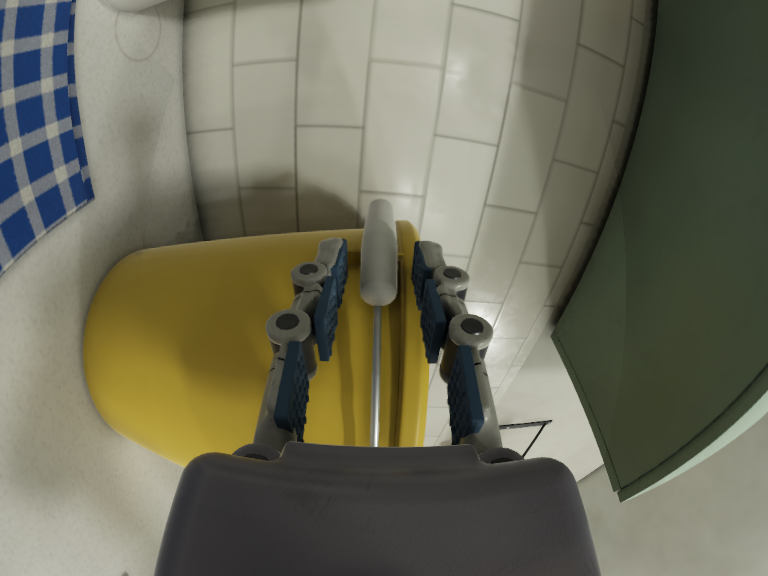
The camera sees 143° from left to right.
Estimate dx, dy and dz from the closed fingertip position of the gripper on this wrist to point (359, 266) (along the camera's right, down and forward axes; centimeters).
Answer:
(-1.3, -0.9, 4.4)

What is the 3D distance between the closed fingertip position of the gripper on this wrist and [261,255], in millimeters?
101

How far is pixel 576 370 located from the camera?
389mm

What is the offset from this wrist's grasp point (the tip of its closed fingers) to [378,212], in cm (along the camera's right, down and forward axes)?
(-0.2, -4.2, 4.6)

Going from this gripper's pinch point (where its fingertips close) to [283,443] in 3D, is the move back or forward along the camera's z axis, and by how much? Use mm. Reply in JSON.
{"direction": "back", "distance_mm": 72}

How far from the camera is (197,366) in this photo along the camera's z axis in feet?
0.508

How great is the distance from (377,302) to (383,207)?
73 mm

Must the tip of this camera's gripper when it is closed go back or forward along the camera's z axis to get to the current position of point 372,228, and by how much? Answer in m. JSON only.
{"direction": "forward", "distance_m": 0.033}

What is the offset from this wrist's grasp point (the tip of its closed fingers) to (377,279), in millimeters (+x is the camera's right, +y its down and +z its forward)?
(-1, 0, 2)

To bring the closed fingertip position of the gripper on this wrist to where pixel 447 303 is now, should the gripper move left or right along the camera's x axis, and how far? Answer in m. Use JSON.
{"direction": "right", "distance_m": 0.025}

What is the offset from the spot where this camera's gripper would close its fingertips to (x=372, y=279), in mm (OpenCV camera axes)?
(-4, 0, 3)

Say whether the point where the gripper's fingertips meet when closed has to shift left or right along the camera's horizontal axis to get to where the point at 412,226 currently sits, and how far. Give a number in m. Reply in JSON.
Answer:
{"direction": "right", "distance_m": 0.022}

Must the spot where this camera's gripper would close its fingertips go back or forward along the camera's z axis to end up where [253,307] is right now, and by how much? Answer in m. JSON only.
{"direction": "forward", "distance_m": 0.028}

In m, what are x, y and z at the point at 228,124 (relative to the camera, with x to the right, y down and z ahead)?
(-0.176, -0.185, 0.284)

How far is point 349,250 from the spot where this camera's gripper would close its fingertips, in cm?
4.8

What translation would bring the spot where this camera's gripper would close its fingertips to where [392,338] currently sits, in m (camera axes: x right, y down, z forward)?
(0.006, 0.030, 0.017)

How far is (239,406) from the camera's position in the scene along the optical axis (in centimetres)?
15.1

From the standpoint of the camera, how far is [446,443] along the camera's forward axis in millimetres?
752
